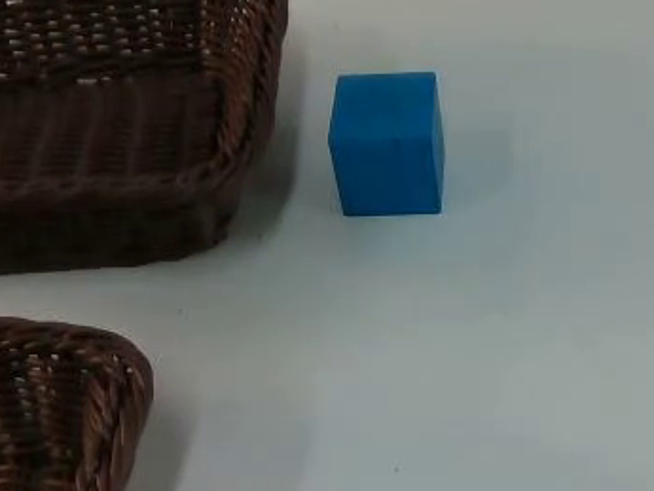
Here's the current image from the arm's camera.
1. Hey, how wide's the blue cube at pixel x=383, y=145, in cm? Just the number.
5.4
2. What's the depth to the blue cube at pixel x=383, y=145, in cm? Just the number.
53.7
